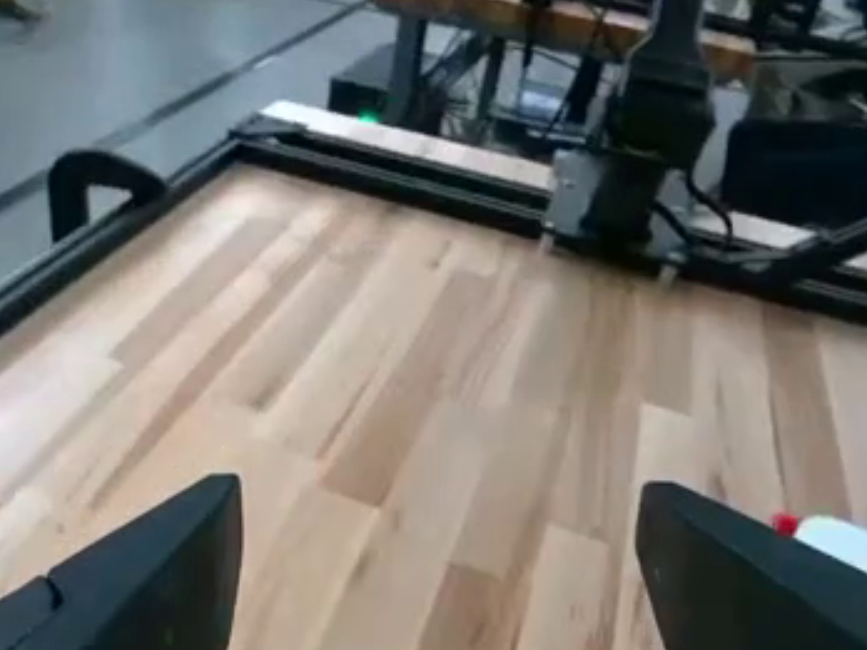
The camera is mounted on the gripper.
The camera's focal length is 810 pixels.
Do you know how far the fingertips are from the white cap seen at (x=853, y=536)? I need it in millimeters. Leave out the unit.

340

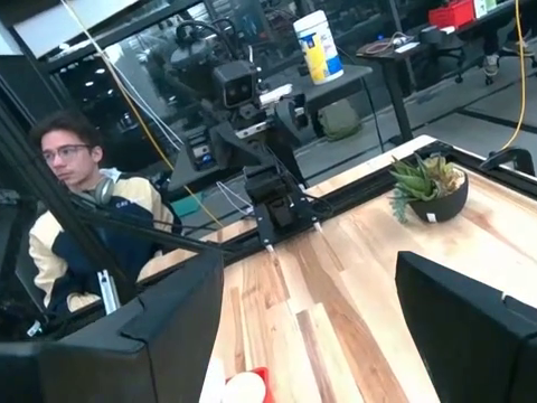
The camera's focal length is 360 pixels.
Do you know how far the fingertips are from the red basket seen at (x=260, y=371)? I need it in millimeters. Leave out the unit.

350

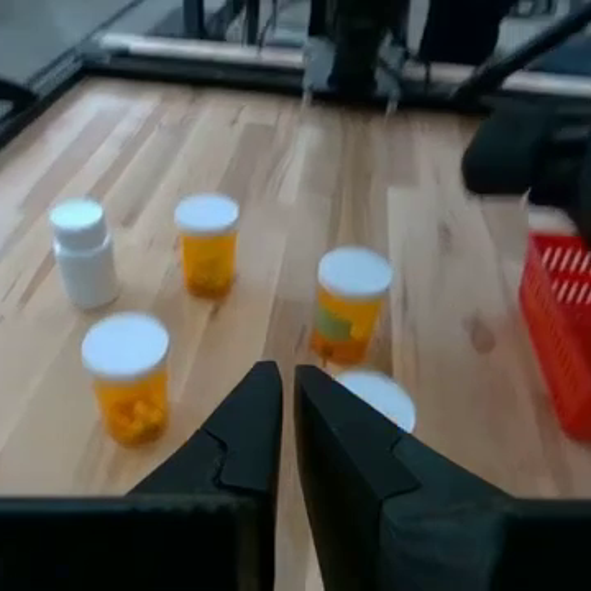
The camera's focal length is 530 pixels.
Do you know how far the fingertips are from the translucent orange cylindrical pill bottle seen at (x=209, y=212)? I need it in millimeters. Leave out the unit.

276

